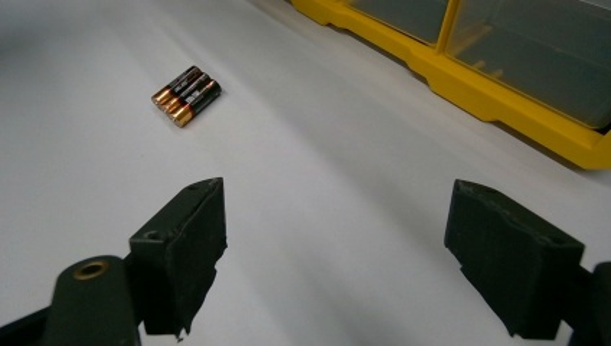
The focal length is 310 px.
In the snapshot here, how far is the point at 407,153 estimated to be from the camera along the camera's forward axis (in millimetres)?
221

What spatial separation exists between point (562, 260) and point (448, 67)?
0.679ft

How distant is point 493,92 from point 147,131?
266 millimetres

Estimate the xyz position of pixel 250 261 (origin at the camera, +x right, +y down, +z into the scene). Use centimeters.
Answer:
(-3.2, 5.2, 18.6)

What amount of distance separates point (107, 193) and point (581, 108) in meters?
0.319

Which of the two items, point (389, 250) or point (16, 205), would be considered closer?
point (389, 250)

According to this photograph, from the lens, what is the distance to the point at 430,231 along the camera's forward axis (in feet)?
0.612

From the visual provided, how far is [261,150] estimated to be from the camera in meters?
0.235

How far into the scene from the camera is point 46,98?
29.5 cm

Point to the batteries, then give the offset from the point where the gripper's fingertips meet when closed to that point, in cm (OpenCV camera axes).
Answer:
[186, 94], offset (-10.7, -7.4, 14.7)

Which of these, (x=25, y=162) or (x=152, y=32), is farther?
(x=152, y=32)

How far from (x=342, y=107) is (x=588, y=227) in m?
0.175

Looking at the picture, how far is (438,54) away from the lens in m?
0.244

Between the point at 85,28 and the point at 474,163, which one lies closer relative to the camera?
the point at 474,163

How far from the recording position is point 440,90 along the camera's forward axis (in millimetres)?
248

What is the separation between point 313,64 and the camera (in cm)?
29.1

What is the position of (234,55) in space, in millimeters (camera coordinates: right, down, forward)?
(-70, -118, 310)

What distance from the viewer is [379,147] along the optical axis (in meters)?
0.227
